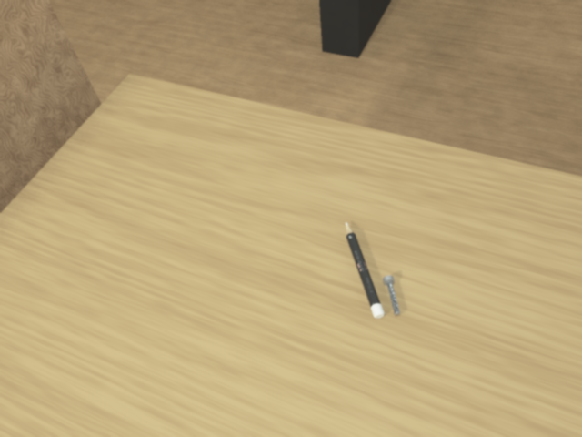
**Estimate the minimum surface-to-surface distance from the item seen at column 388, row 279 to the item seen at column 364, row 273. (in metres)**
0.008

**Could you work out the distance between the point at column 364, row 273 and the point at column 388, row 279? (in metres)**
0.022

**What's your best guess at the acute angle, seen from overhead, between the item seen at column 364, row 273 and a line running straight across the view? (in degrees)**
78

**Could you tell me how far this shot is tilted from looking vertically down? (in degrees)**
37

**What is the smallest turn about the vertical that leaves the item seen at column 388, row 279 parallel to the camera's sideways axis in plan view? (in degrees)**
83

